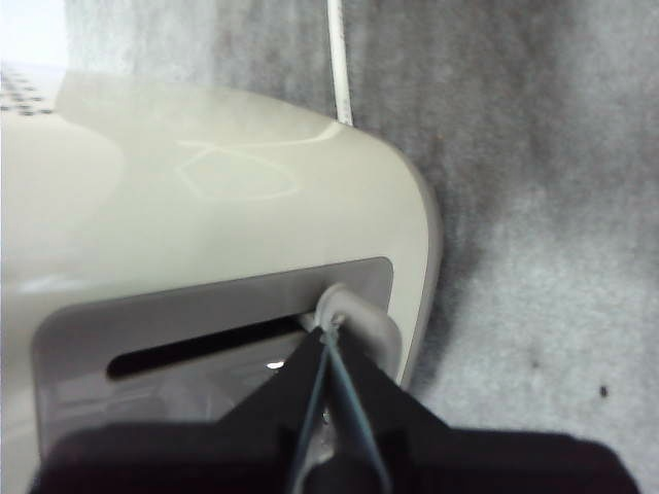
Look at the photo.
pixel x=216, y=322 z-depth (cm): 12.5
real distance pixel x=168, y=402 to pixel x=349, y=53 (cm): 17.4
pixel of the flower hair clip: flower hair clip not found
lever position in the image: x=354, y=314
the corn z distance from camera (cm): not in frame
